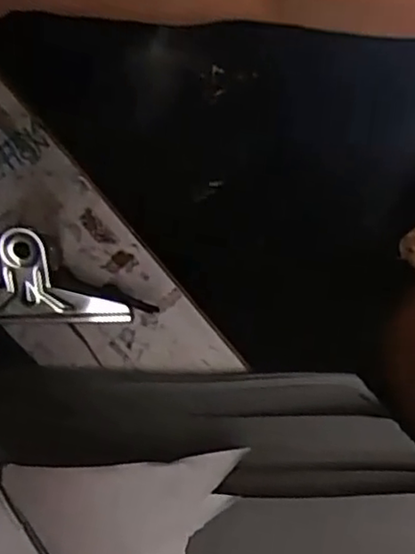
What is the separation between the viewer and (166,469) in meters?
0.432

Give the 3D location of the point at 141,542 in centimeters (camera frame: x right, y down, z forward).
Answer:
(-4.3, 17.4, 40.4)

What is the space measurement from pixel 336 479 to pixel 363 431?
42 mm

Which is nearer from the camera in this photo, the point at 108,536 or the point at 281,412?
the point at 108,536

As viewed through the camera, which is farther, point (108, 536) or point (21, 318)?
point (21, 318)

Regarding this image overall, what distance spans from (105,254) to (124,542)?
23.3 cm

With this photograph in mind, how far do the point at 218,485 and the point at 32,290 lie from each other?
0.202 metres

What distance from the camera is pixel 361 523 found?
16.66 inches

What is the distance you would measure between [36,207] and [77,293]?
3.57 inches

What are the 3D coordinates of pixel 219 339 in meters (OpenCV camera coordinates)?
(0.009, 0.050, 0.507)

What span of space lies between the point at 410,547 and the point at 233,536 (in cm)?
12.0

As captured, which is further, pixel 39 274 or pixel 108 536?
pixel 39 274

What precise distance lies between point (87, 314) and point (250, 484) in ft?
0.595

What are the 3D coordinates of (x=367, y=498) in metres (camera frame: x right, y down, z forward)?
(0.109, 0.149, 0.427)

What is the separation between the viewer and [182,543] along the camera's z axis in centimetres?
41.1

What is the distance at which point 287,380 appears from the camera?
0.493m

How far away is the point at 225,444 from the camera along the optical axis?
0.462 meters

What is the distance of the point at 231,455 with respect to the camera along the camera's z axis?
445 mm

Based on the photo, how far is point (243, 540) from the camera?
0.419 metres

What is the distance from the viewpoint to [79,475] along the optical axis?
411mm

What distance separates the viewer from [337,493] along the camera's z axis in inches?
17.09
